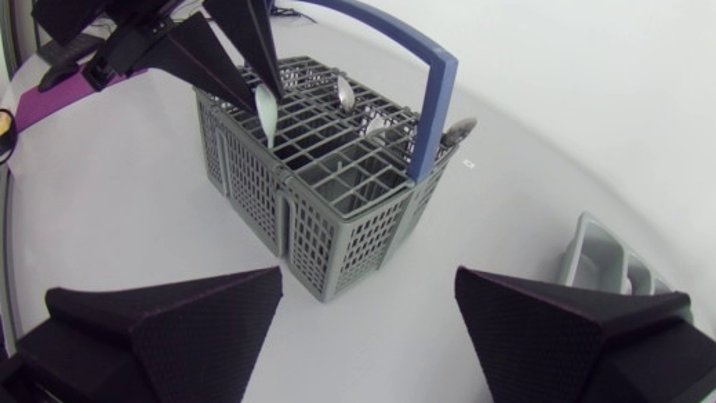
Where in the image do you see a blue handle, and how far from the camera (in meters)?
(435, 86), 0.170 meters

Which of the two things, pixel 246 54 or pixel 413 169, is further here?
pixel 413 169

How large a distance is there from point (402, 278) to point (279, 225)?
132 mm

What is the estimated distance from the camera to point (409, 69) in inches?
27.88

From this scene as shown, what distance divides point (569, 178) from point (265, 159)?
56.6 cm

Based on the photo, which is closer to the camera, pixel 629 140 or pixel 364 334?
pixel 364 334

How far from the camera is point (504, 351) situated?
0.242ft

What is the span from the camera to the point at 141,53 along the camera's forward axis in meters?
0.12

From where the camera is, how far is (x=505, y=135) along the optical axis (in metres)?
0.57

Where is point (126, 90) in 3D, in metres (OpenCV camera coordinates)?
(-0.446, -0.207, 0.451)

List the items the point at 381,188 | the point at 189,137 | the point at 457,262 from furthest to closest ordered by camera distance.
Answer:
the point at 189,137 → the point at 457,262 → the point at 381,188

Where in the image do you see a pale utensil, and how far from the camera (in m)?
[264,111], 0.176 m

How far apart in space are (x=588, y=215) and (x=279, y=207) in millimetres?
383

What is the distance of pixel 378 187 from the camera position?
0.20 metres

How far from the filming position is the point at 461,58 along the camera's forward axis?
0.66 meters

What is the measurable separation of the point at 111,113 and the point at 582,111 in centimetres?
90.0

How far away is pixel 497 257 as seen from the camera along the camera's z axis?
342 mm

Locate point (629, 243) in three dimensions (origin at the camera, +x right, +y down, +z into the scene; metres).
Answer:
(0.499, 0.082, 0.414)

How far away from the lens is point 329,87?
29.6 cm
